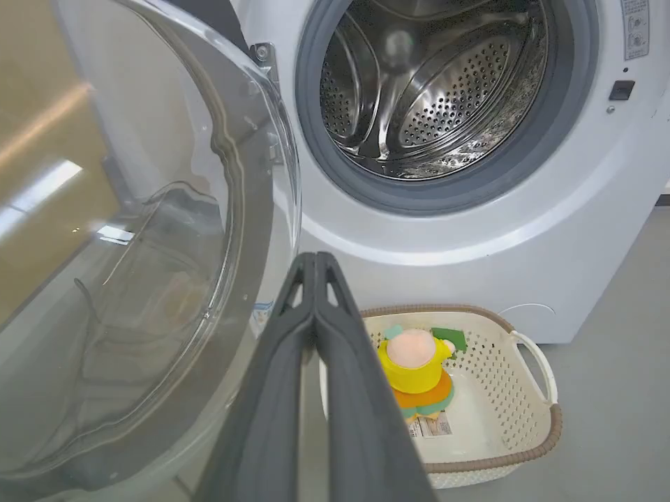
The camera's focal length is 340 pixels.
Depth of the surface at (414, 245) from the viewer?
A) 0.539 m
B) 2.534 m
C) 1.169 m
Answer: A) 0.539 m
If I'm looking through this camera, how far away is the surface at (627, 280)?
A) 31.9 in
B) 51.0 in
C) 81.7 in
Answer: A) 31.9 in
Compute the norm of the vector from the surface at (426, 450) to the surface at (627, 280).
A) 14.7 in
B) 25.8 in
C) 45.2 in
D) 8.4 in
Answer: B) 25.8 in
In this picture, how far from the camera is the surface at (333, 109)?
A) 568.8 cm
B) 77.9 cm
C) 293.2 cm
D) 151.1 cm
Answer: B) 77.9 cm
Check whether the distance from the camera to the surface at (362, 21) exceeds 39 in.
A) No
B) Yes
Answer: A) No
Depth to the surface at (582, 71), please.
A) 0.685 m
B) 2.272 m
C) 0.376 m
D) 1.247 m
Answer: C) 0.376 m
